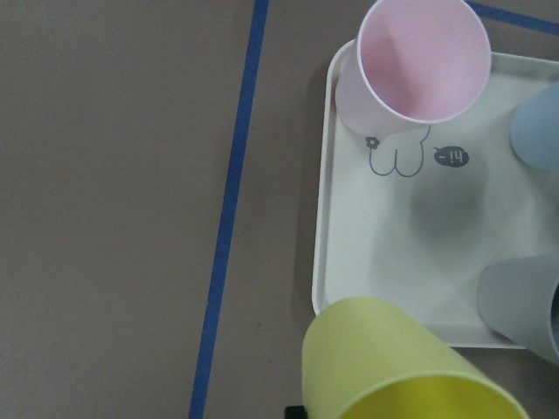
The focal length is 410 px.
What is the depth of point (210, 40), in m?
0.29
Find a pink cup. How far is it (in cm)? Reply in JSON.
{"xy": [416, 69], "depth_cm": 28.4}
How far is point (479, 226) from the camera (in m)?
0.32
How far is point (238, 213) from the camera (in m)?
0.29
